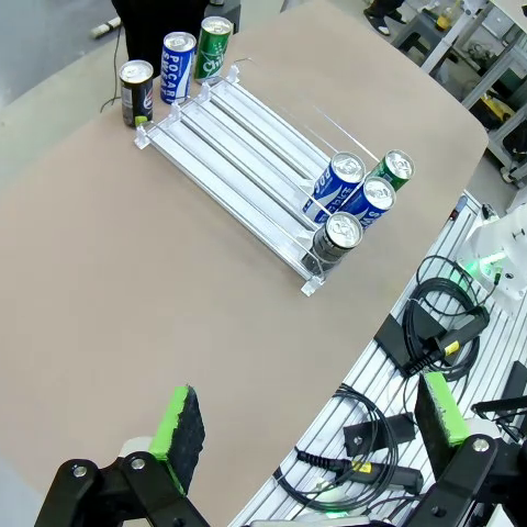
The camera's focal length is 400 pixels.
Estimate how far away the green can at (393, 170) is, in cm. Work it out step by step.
Physical span ~ 4.7 cm
Endpoints: (382, 160), (405, 182)
Span in the image = sqrt((405 - 382)**2 + (182 - 160)**2) = 32 px
Depth = focal length * physical span / span in the image = 400 * 4.7 / 32 = 58.8 cm
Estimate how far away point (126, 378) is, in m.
0.498
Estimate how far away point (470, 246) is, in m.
0.930
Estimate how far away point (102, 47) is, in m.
1.728
